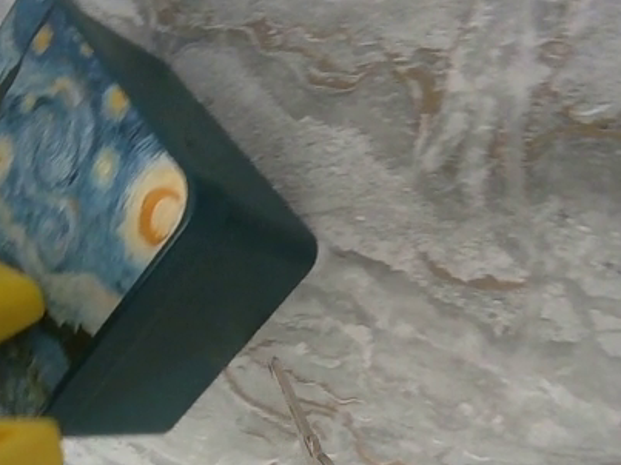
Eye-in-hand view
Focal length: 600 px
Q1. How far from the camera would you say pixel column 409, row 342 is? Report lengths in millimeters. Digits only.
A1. 221

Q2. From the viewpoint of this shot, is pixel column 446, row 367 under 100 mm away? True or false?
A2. False.

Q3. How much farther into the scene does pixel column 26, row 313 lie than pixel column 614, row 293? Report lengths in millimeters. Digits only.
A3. 38

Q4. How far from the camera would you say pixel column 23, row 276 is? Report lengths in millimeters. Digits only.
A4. 223

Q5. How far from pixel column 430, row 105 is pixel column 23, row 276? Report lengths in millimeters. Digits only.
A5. 167

